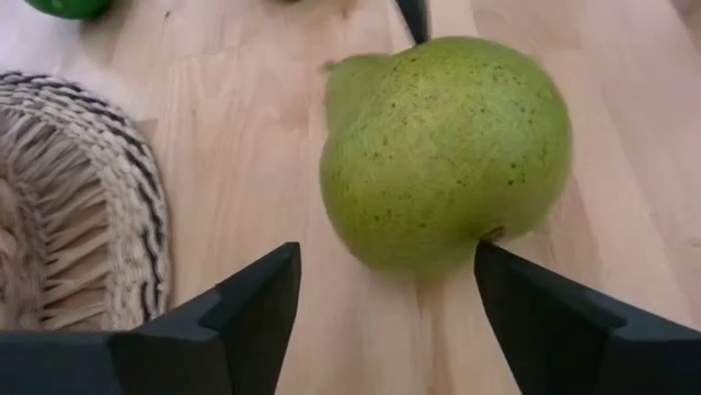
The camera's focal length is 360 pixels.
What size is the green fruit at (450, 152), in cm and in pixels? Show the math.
True size ≈ 7.6 cm
Endpoints: (321, 180), (570, 128)
Size in the image = √((570 - 321)² + (180 - 128)²) = 254 px
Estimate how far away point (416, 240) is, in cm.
10.1
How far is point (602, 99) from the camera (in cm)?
16.1
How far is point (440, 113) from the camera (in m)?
0.096
